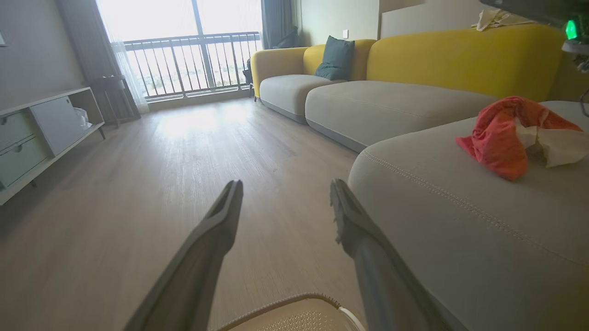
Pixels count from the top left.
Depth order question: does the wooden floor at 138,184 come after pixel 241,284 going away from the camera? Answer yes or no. yes
